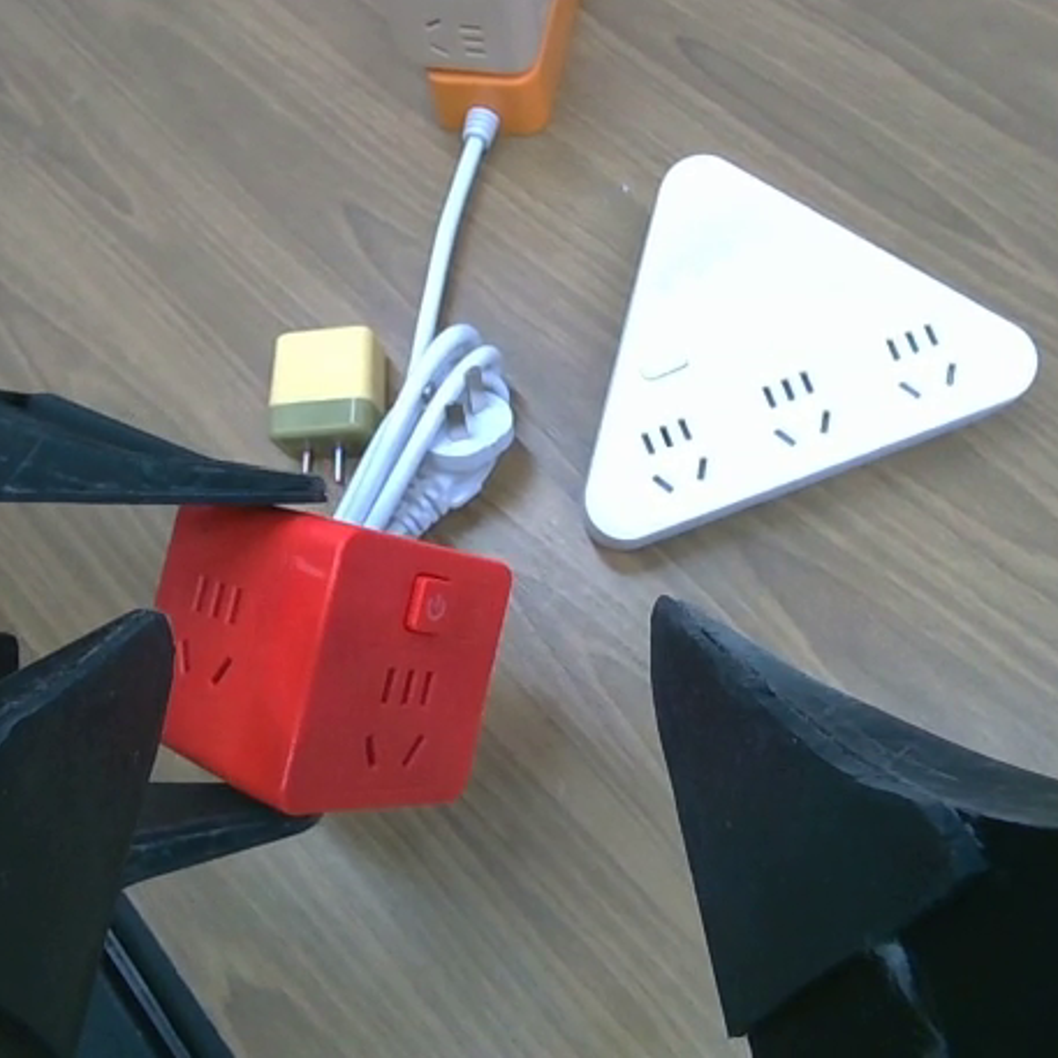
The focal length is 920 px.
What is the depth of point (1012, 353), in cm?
28.6
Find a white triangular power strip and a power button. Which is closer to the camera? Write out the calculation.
White triangular power strip: pixel (788, 353), depth ~ 29.8 cm
Power button: pixel (427, 616), depth ~ 20.2 cm
Depths: 20.2 < 29.8
Closer to the camera: power button
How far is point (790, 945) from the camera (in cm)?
9.0
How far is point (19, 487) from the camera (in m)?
0.170
